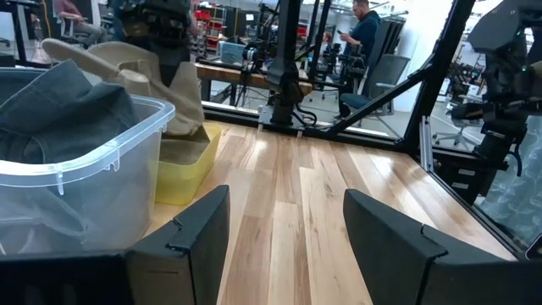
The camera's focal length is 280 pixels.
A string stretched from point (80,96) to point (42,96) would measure 0.030 m.
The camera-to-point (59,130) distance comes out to 0.282 m.
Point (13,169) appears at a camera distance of 0.156 m.
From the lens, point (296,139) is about 0.765 m away.
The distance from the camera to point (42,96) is 0.257 m.
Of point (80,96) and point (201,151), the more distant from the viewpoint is point (201,151).
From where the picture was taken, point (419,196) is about 0.555 m away.
